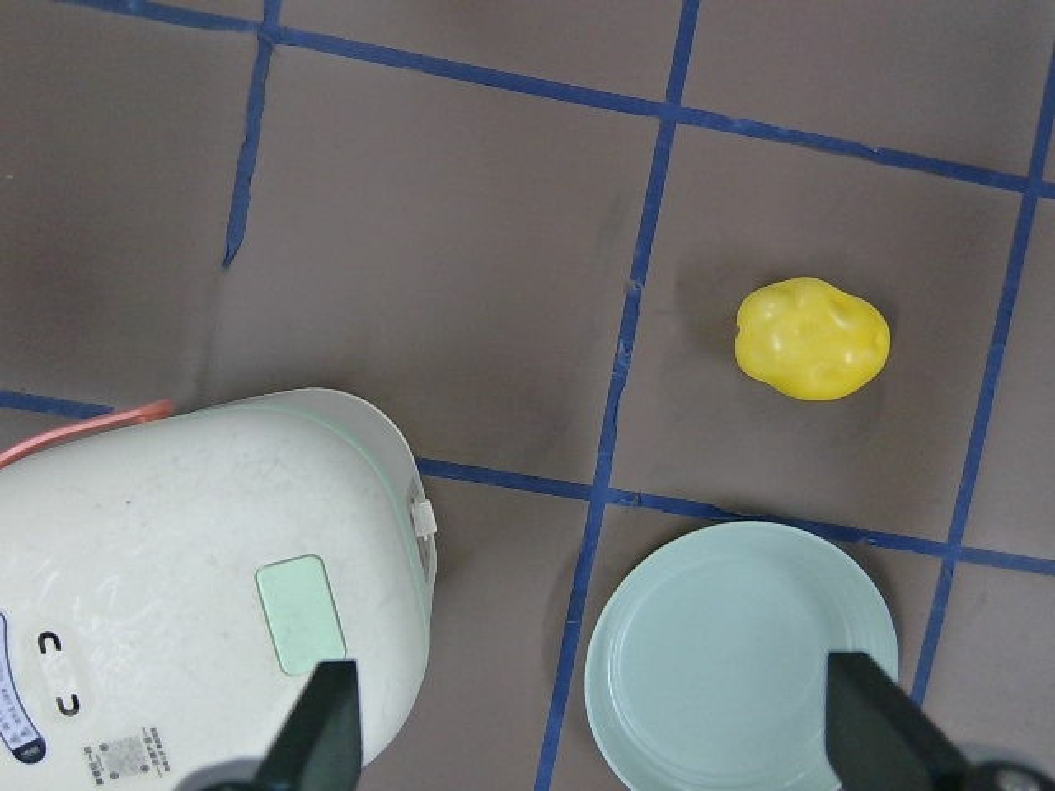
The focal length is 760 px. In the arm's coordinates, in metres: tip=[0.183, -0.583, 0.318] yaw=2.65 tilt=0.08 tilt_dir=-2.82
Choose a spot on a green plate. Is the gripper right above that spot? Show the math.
Green plate: pixel (716, 635)
Spot straight below the gripper: (526, 468)
Offset right in the image ≈ 0.120 m
Offset up in the image ≈ -0.112 m
Image right, in the arm's axes = (cos(yaw), sin(yaw)) = (cos(2.65), sin(2.65)) = (-0.882, 0.472)
Image up, in the arm's axes = (-sin(yaw), cos(yaw)) = (-0.472, -0.882)
Move = offset right · image right + offset up · image up = 0.120 · (-0.882, 0.472) + (-0.112) · (-0.472, -0.882) = (-0.053, 0.155) m
Target = tip + move = (0.183, -0.583) + (-0.053, 0.155) = (0.130, -0.428) m
Distance to move = √((-0.053)² + 0.155²) = 0.164 m
Lined up (within 0.02 m)? 0.164 ≥ 0.02, so no
